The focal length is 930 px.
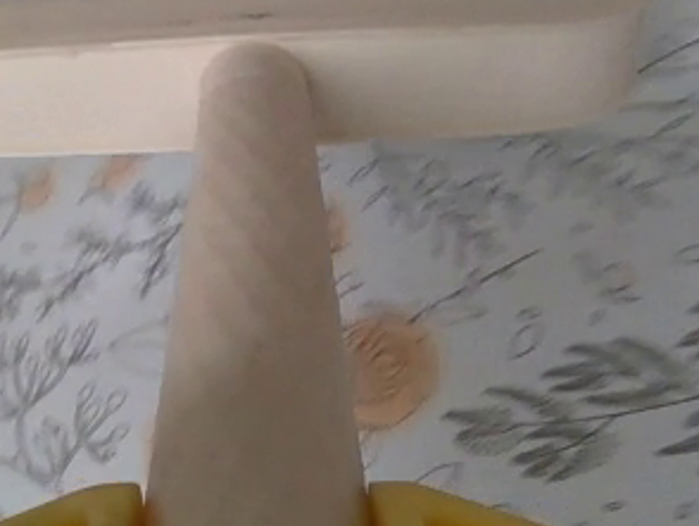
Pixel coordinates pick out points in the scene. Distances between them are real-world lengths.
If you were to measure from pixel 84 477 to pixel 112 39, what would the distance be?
0.391ft

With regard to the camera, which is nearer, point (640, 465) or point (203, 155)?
point (203, 155)

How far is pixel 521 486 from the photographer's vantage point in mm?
199

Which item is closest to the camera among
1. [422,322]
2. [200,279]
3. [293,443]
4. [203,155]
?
[293,443]

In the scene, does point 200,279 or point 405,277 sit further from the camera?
point 405,277

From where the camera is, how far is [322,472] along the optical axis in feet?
0.291

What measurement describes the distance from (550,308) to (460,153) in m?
0.045

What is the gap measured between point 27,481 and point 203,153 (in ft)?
0.444

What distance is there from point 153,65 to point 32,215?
4.82 inches

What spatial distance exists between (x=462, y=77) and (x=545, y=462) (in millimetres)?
82

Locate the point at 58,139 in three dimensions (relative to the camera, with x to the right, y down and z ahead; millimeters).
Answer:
(-56, -24, 173)

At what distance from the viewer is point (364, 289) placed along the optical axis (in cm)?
22.7

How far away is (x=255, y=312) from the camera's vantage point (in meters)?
0.104

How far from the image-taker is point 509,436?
204 millimetres

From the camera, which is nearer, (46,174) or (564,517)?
(564,517)

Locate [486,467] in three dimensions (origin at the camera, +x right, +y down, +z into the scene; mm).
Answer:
(28, 42, 203)

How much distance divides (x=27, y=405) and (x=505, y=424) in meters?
0.125

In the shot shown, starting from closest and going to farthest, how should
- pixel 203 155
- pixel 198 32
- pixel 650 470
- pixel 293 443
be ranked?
1. pixel 293 443
2. pixel 203 155
3. pixel 198 32
4. pixel 650 470

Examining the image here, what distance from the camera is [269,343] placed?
0.101m

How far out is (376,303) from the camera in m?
0.224

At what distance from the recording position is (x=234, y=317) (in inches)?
4.09

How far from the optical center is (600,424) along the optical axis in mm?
199

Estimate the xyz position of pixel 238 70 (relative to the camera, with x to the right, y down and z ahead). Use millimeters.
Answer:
(-19, -33, 156)
